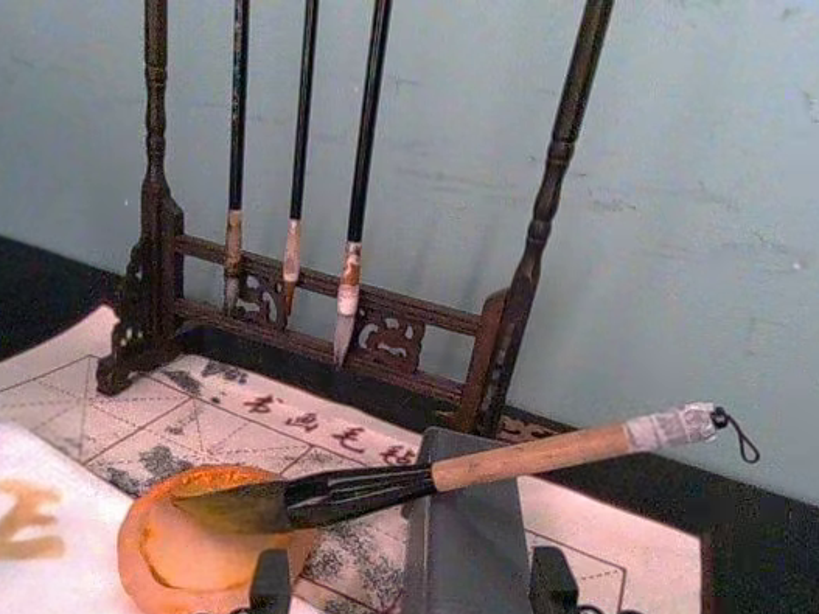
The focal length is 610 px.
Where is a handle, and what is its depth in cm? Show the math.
Pixel: (689, 423)
Edges: (432, 475), (712, 419)
Apparent size = √((712 − 432)² + (475 − 419)²) = 286 px
Physical size ≈ 11.2 cm
Distance = focal length × physical size / apparent size = 610 × 11.2 / 286 = 23.9 cm
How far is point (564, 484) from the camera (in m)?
0.40
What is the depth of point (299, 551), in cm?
30.4
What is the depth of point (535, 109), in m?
0.41
